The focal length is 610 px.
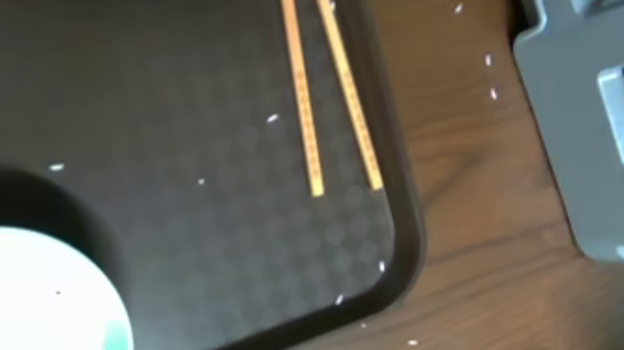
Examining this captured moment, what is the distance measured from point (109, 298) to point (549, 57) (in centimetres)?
30.0

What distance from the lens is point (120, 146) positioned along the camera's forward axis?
12.87 inches

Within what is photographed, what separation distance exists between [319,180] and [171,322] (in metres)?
0.119

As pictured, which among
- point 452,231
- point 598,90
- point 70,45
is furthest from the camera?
point 452,231

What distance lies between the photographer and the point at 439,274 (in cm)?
39.7

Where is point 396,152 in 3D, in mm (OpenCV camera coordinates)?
(50, -13, 373)

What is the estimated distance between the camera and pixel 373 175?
374 mm

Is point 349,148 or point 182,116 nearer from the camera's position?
point 182,116

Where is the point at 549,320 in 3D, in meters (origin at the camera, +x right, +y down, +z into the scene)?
(0.167, 0.103, 0.427)

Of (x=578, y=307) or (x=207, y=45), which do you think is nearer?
(x=207, y=45)

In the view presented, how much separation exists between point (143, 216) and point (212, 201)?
0.129 feet

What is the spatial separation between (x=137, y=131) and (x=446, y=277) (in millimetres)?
216

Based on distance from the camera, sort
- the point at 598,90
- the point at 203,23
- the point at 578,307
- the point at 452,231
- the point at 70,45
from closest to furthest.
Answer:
1. the point at 70,45
2. the point at 203,23
3. the point at 598,90
4. the point at 452,231
5. the point at 578,307

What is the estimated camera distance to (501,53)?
41.6cm

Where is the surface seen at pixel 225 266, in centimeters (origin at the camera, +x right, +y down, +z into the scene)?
(-5.0, 5.3, 34.5)

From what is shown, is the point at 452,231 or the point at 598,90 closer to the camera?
the point at 598,90

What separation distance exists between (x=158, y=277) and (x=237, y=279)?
1.76 inches

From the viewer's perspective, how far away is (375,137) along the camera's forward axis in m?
0.377

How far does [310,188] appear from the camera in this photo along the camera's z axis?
0.363 meters

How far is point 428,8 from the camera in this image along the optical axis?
398mm

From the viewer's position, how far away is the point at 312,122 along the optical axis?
36.4 centimetres

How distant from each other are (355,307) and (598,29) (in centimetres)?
21.3

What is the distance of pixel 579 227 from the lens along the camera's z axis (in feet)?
1.391
